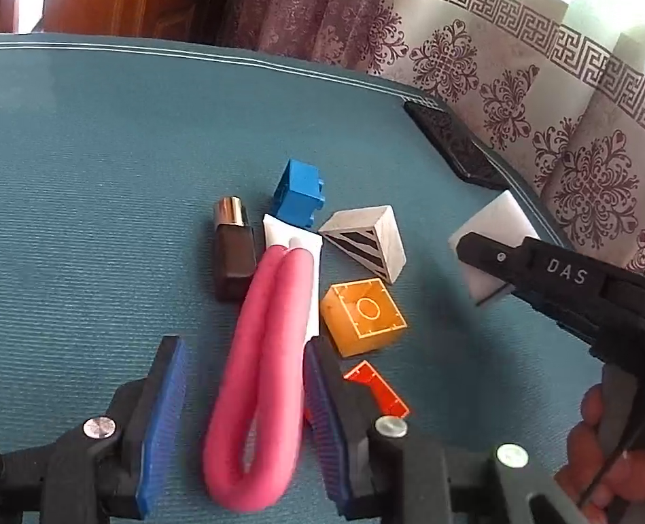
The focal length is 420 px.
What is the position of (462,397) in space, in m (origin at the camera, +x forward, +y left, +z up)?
(0.216, -0.080, -0.075)

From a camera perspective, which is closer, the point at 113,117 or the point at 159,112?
the point at 113,117

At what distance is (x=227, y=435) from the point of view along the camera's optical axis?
0.418ft

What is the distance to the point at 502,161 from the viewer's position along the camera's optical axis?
1.637 feet

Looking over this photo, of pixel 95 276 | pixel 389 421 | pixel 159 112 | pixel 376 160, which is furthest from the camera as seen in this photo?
pixel 376 160

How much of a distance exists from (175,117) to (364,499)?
303 mm

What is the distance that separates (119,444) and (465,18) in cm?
65.3

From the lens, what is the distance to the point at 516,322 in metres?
0.280

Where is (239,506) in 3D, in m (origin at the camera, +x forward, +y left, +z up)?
(0.115, 0.023, -0.078)

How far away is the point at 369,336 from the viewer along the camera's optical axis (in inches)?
7.60

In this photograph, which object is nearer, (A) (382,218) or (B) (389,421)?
(B) (389,421)

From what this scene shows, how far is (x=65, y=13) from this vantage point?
15.18 inches

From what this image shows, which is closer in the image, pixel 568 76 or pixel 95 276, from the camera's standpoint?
pixel 95 276

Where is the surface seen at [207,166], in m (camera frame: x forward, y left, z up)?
(0.269, 0.077, 0.065)

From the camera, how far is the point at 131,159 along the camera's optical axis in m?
0.245

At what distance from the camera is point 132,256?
0.195m

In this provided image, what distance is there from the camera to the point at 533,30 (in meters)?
0.438

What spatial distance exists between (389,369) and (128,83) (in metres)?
0.308

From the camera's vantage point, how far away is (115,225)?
203 mm

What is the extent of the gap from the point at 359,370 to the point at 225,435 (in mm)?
71

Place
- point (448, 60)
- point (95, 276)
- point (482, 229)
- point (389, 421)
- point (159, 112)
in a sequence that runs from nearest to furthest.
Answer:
1. point (389, 421)
2. point (95, 276)
3. point (482, 229)
4. point (159, 112)
5. point (448, 60)

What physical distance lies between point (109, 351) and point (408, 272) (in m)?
0.187

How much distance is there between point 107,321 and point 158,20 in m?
0.703
